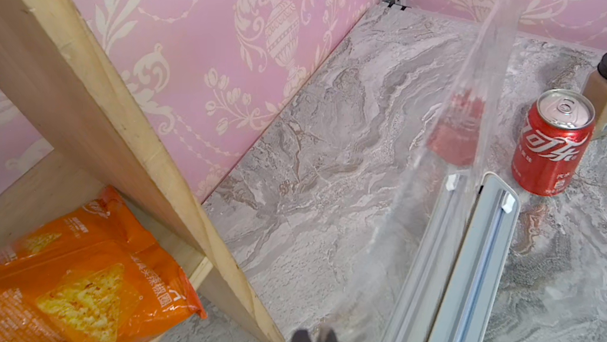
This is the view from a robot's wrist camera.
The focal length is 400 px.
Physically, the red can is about 0.12m in length.
